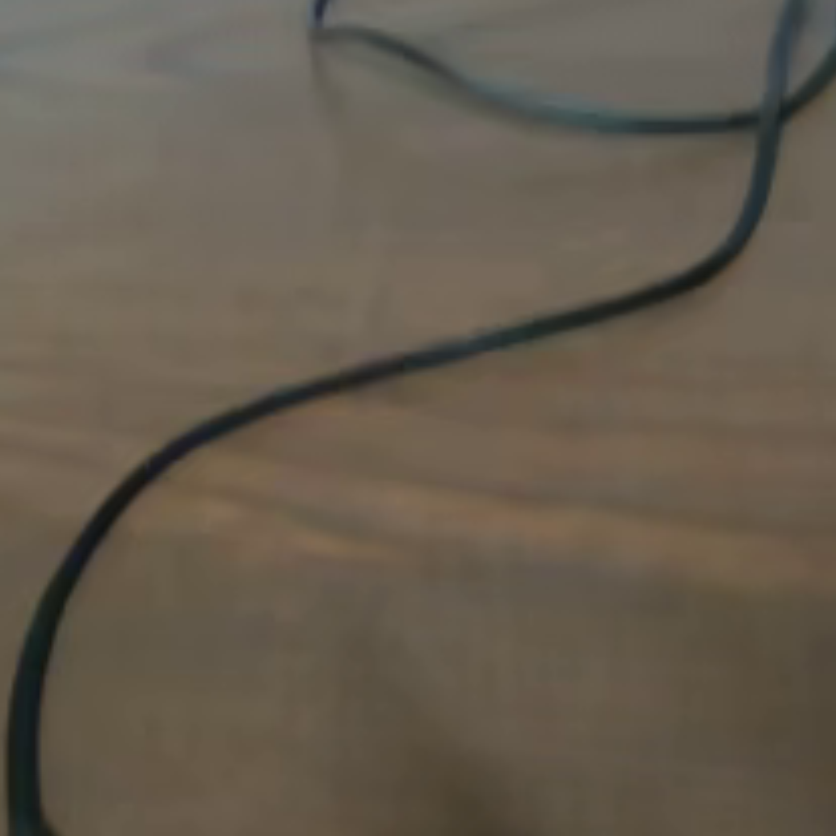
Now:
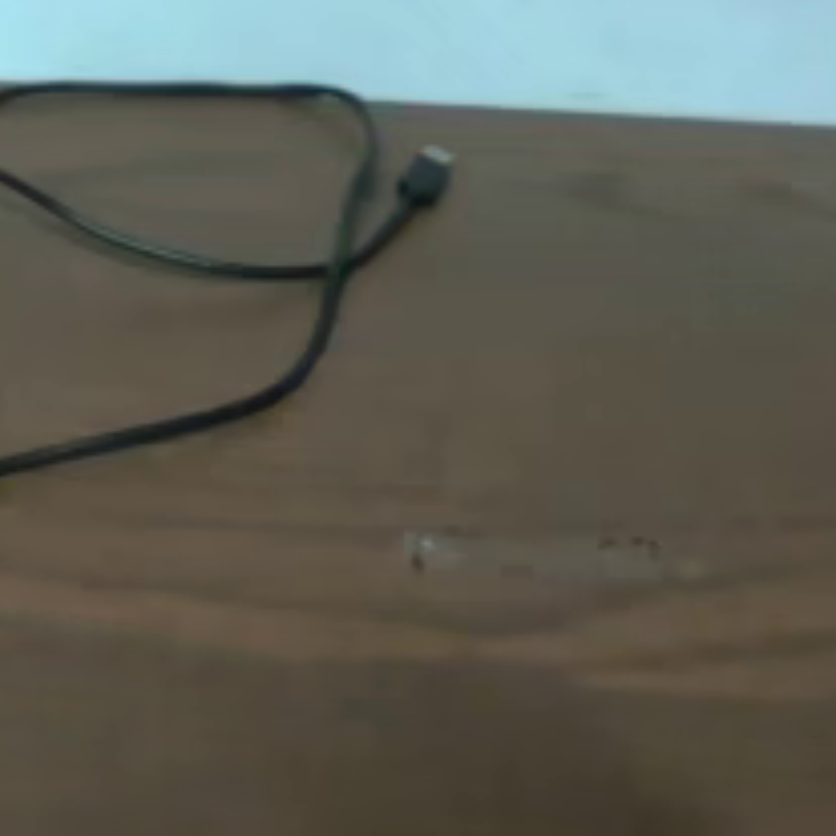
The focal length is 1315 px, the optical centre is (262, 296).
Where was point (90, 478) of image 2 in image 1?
[499, 374]
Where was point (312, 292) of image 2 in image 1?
[744, 145]
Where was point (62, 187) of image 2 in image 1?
[444, 46]
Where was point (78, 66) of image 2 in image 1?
out of view
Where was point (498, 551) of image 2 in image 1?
out of view
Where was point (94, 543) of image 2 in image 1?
[508, 449]
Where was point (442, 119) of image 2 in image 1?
out of view
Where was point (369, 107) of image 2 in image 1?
out of view
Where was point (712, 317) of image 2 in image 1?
out of view
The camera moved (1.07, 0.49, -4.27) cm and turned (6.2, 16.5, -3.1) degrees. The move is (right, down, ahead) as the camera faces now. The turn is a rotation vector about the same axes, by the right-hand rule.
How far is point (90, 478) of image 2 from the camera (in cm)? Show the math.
Match in image 1: (499, 374)
Lens distortion: small
With the camera's turn undone = (499, 374) rotated by (-6.2, -16.5, 3.1) degrees = (109, 520)
Disparity in y = 520 − 478 = 42 px
Pixels from centre = 520 − 296 = 224 px
Depth = (focal length × move down − pixels from centre × move ahead) / disparity = (1315 × 0.49 − 224 × (-4.27)) / 42 = (644.35 − (-956.48)) / 42 = 1600.83 / 42 = 38.1 cm
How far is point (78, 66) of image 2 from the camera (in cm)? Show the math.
Match in image 1: out of view, so can't triangulate
Depth by eye ≈ 62.1 cm
